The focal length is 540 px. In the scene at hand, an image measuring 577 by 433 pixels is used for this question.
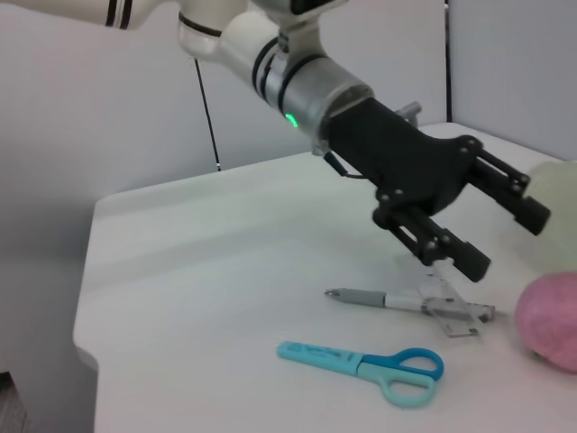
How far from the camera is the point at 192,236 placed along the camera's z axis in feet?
2.125

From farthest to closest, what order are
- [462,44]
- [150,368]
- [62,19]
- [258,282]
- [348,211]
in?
[462,44] → [62,19] → [348,211] → [258,282] → [150,368]

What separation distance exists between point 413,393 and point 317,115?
208mm

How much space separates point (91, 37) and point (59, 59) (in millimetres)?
54

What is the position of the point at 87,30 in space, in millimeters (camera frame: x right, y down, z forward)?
(-288, -261, 767)

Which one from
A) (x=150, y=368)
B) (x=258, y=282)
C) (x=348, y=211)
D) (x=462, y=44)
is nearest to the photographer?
(x=150, y=368)

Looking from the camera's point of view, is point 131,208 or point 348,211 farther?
point 131,208

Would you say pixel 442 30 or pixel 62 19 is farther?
pixel 442 30

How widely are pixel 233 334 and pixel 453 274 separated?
20.1 cm

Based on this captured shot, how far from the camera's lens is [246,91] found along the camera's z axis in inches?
34.49

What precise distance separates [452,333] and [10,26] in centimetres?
67.9

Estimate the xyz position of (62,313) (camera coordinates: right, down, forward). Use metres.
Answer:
(-0.377, 0.155, 0.894)

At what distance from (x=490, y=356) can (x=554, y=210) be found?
209 mm

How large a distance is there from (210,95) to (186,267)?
0.388 metres

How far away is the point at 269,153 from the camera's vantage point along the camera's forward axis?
93.0 cm

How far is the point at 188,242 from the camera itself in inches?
25.00

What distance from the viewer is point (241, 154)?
3.026 ft

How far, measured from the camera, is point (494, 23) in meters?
0.779

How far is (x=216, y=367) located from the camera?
0.415m

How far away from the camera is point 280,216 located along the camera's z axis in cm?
67.1

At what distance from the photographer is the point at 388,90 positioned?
91.7 centimetres

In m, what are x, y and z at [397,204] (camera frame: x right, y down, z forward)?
(0.068, -0.009, 0.365)

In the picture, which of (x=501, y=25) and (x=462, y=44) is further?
(x=462, y=44)
